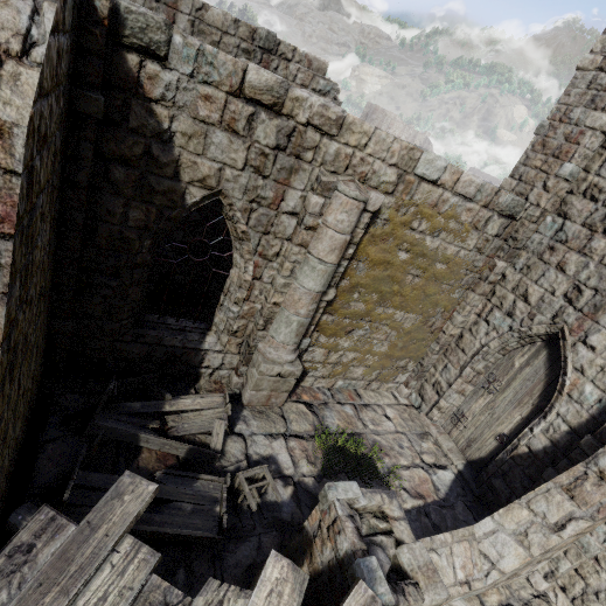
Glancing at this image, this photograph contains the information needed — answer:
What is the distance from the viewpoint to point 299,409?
8819 millimetres

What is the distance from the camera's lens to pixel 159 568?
5.01 metres

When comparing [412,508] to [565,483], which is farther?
[412,508]

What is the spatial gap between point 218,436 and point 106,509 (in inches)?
116

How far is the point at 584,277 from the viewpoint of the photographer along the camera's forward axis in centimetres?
784

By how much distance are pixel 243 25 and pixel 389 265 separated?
6180 mm

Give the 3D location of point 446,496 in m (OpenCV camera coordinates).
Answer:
(3.21, 4.36, 8.45)

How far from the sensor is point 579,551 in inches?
268

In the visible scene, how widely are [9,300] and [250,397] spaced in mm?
5452

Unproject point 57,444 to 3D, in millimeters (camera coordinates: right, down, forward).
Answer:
(-3935, 2267, 5793)

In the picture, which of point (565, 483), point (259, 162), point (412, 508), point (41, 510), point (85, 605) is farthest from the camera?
point (412, 508)

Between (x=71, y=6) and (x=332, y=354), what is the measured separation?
25.1 ft

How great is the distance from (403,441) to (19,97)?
377 inches

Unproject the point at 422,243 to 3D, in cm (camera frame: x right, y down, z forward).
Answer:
(255, -127, 817)

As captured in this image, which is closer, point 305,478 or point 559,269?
point 305,478

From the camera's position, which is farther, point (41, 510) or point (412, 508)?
point (412, 508)

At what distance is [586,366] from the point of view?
296 inches

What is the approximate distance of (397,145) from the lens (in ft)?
21.9

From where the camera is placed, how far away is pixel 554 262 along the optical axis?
27.6ft

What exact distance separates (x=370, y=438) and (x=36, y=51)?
888 cm

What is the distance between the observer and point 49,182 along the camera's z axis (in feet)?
13.4

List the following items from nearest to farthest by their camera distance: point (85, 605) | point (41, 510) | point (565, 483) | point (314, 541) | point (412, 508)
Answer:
point (85, 605) < point (41, 510) < point (314, 541) < point (565, 483) < point (412, 508)

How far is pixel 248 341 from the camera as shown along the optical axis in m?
8.01
